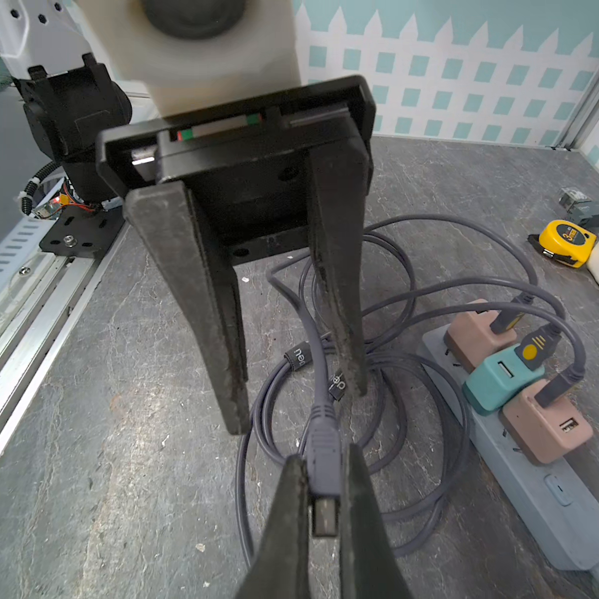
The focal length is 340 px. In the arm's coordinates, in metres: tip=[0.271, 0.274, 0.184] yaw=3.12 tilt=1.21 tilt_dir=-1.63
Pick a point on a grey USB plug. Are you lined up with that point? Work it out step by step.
Grey USB plug: at (323, 493)
Where the gripper would land, going straight down: (317, 481)
Error right in the image: about 0.000 m
Error up in the image: about -0.005 m
Image right, in the arm's axes = (cos(yaw), sin(yaw)) = (cos(3.12), sin(3.12)) = (-1.000, 0.022)
Image up, in the arm's axes = (-sin(yaw), cos(yaw)) = (-0.022, -1.000)
Move = error right * image right + error up * image up = 0.000 * (-1.000, 0.022) + (-0.005) * (-0.022, -1.000) = (0.000, 0.005) m
Target = tip + move = (0.271, 0.274) + (0.000, 0.005) = (0.271, 0.279) m
Length of the move = sqrt(0.000^2 + 0.005^2) = 0.005 m
Lined up (within 0.02 m)? 0.005 < 0.02, so yes
